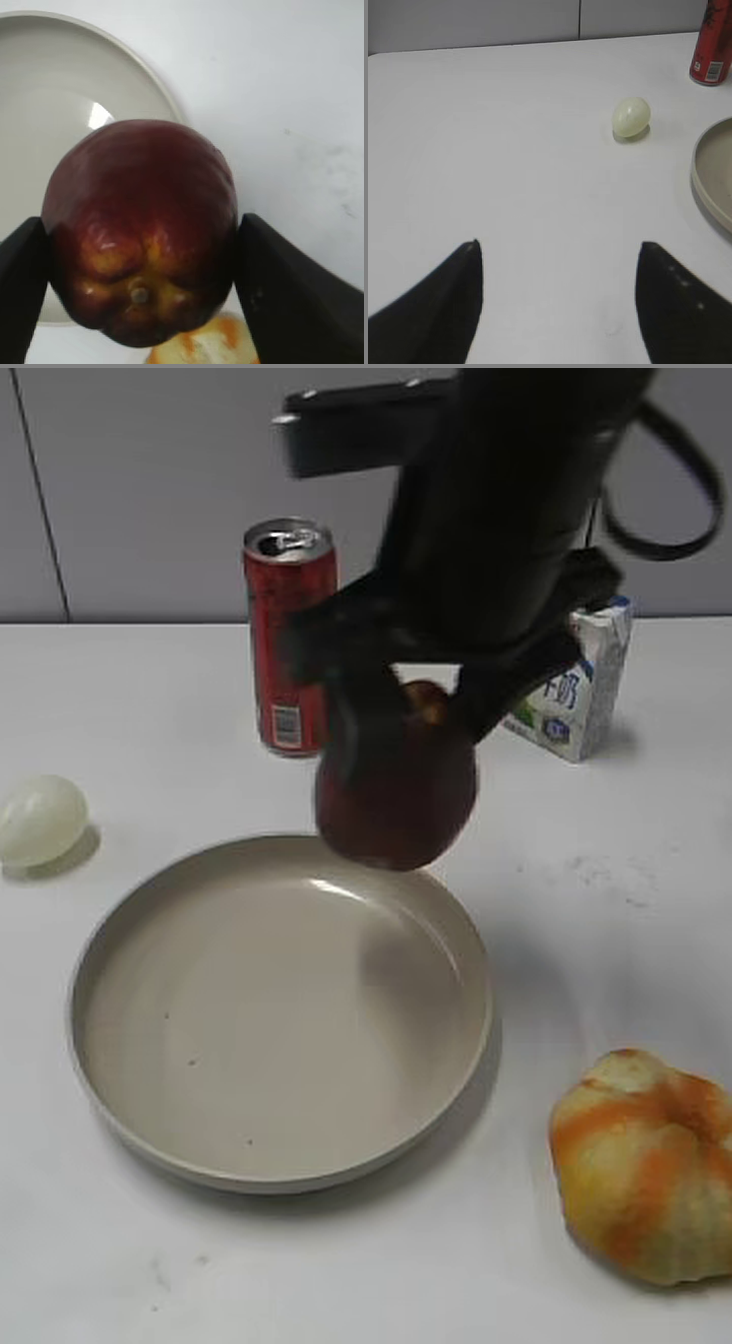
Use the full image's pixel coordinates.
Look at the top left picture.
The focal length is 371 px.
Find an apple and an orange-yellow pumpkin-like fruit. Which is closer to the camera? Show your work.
Apple: pixel (142, 228), depth ≈ 9.6 cm
Orange-yellow pumpkin-like fruit: pixel (206, 351), depth ≈ 25.2 cm
Compare the depths: 9.6 < 25.2
Answer: apple
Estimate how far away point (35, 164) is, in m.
0.26
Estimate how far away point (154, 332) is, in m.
0.10
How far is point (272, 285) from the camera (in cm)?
9.3
